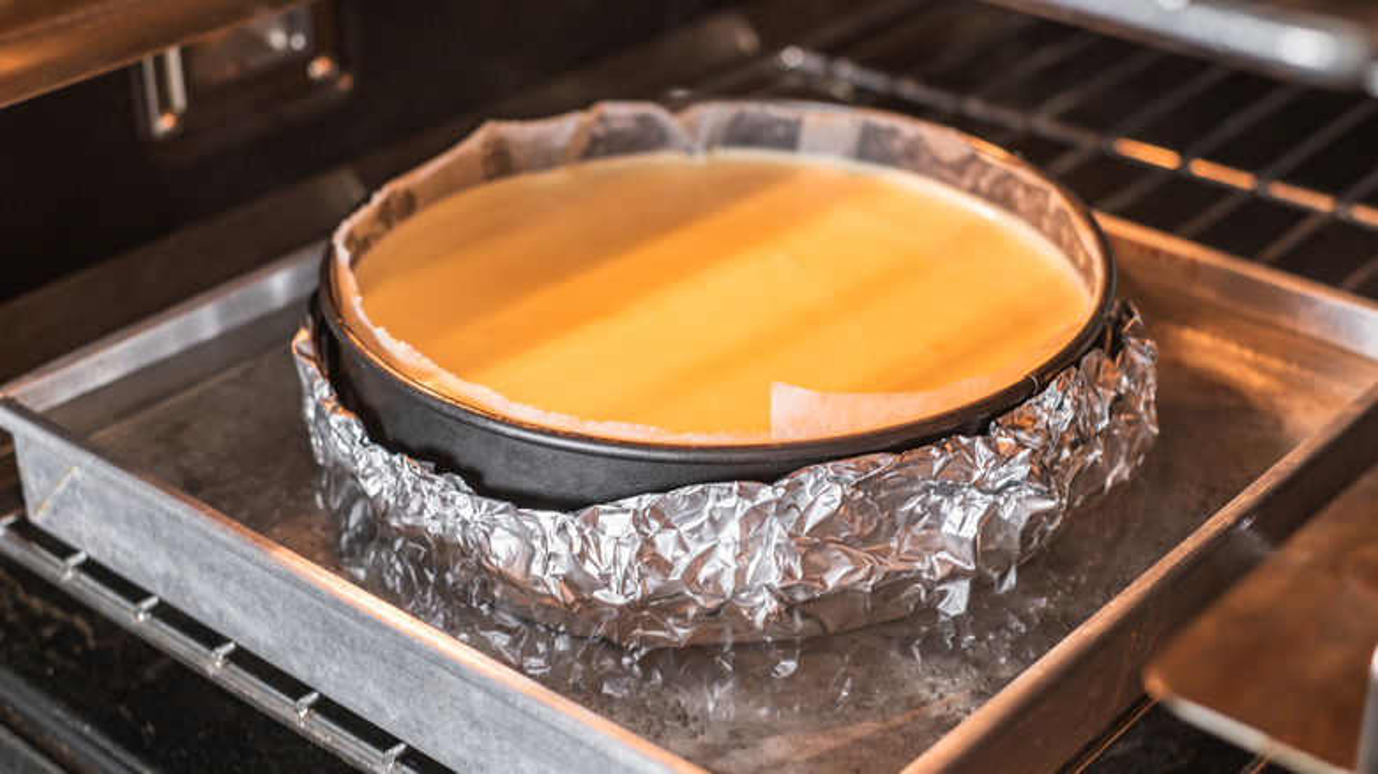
**From where the camera stands, is the dark metal pan seen at (672, 463) or the spot at (638, 174) closer?
A. the spot at (638, 174) B. the dark metal pan seen at (672, 463)**
B. the dark metal pan seen at (672, 463)

**From where the camera stands, is the spot at (401, 121) or the spot at (781, 599) closer?
A. the spot at (781, 599) B. the spot at (401, 121)**
A. the spot at (781, 599)

**From where the camera stands, is the spot at (113, 258) or the crinkled foil seen at (760, 531) closer?
A. the crinkled foil seen at (760, 531) B. the spot at (113, 258)**
A. the crinkled foil seen at (760, 531)

**How far is the crinkled foil seen at (760, 531) from the spot at (401, 121)?
A. 11.5 cm B. 39.0 cm C. 6.3 cm D. 21.2 cm**
B. 39.0 cm

